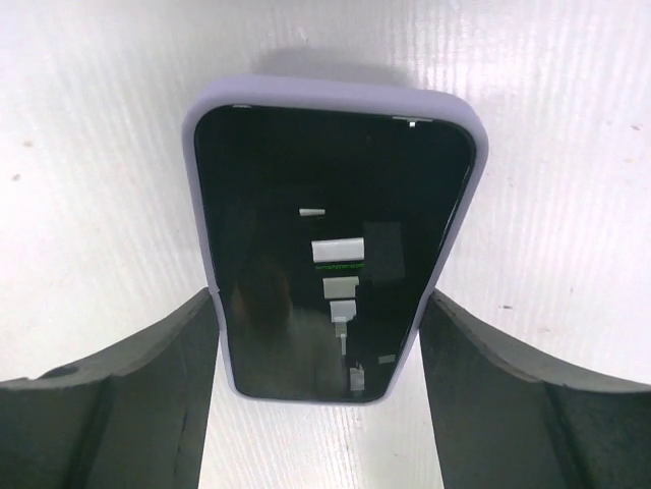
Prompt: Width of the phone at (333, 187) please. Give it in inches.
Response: roughly 2.9 in

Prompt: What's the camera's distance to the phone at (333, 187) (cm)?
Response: roughly 10.3 cm

